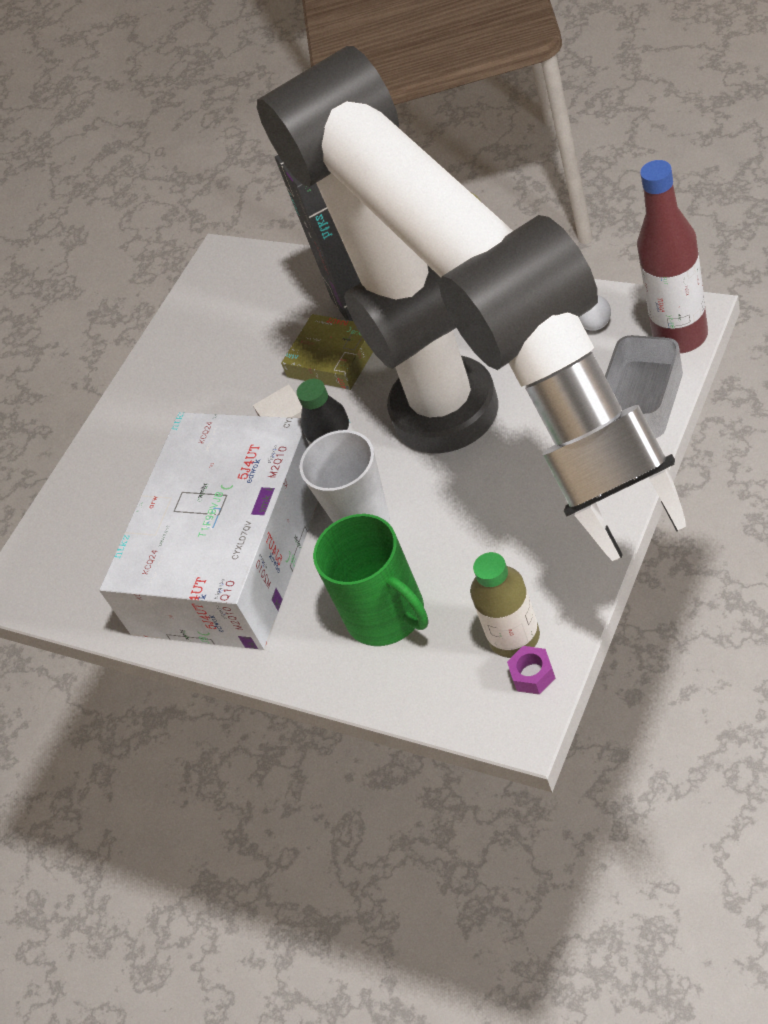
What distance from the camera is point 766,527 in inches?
93.78

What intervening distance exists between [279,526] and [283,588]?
6.7cm

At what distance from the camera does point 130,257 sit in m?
3.222

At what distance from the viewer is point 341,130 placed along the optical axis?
1.317 metres

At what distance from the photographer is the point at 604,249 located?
2.859m

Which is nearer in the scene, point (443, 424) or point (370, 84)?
point (370, 84)

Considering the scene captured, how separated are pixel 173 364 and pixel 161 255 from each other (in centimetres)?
146.2

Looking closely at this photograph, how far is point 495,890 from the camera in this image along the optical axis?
83.83 inches

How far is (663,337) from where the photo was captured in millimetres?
1593

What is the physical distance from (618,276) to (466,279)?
167.1 centimetres

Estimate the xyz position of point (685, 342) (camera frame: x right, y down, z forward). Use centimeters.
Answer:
(32.3, -18.1, 159.0)

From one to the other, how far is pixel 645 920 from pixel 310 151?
1.215 metres

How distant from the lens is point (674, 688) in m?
2.251

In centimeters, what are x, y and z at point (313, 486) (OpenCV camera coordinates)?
(-7.0, -2.5, 147.8)

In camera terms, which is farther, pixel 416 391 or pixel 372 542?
pixel 416 391

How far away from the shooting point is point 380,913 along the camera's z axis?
2.154 metres
